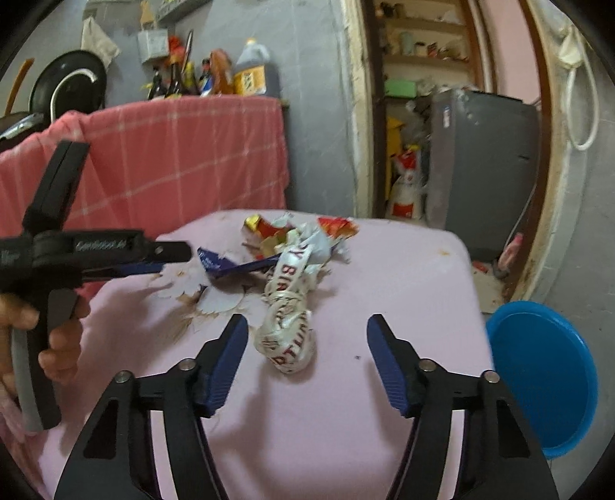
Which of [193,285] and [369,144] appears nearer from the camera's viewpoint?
[193,285]

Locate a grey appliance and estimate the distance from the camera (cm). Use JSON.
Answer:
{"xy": [481, 165], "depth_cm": 77.7}

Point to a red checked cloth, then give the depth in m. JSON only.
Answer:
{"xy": [173, 154], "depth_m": 0.335}

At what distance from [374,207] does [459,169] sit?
469 mm

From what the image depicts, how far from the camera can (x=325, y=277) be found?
0.230 metres

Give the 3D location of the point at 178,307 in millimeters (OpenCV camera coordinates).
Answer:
(-123, 49, 203)

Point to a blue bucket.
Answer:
(542, 369)

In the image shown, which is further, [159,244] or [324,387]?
[159,244]

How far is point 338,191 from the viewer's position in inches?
29.61

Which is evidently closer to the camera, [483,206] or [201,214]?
[201,214]

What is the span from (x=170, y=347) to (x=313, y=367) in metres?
0.116

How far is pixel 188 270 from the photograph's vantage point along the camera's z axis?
0.846 feet

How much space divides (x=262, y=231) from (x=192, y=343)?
0.137m

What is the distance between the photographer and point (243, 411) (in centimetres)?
11.8

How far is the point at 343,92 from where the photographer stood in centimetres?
57.4

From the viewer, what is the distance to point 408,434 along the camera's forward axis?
3.81 inches

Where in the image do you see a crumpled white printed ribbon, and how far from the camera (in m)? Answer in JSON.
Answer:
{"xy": [288, 331], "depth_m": 0.126}

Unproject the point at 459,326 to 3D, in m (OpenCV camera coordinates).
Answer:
(0.125, 0.057, 0.156)

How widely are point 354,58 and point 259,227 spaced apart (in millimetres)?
634

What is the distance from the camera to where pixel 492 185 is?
31.24 inches

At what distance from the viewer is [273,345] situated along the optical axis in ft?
0.395
